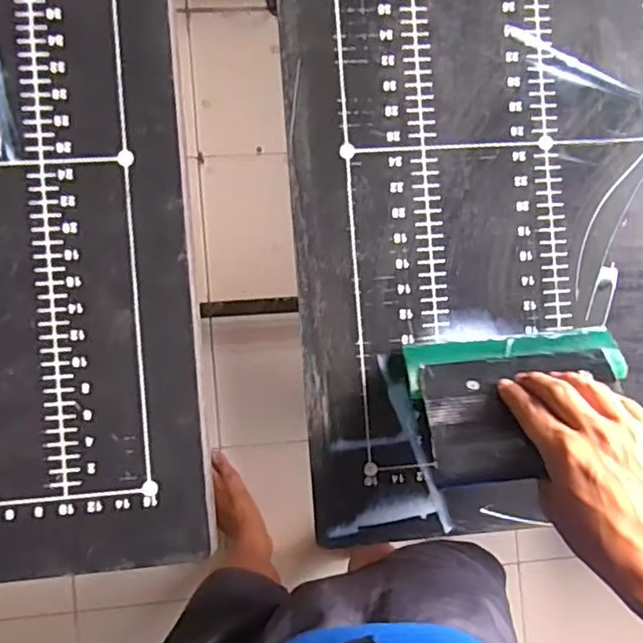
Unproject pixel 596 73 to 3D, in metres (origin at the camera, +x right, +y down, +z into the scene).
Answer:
(0.226, -0.203, 0.482)

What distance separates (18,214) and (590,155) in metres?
0.441

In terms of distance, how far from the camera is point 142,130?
51.6 cm

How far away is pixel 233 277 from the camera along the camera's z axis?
1.452 meters

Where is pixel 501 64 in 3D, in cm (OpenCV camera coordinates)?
(14.7, -20.6, 49.0)

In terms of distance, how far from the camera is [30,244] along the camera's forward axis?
518 millimetres

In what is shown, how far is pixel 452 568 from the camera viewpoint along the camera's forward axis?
0.676 m

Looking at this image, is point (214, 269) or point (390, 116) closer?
point (390, 116)

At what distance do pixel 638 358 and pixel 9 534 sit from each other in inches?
19.86

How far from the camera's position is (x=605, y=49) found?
1.583 ft

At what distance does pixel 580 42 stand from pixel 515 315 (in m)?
0.229

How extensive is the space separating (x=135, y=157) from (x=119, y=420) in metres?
0.199

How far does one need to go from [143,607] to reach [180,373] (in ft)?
3.838

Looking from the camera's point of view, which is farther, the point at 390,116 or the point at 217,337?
the point at 217,337

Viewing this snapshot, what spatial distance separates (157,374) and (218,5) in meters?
1.218

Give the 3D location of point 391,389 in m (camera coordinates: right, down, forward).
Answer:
(0.058, 0.055, 0.485)

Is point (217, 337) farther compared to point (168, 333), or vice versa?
point (217, 337)

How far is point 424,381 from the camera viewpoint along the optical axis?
0.442 meters

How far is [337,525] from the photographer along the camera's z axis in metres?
0.486

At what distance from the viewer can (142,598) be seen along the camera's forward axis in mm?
1458

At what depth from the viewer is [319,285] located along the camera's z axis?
494 millimetres
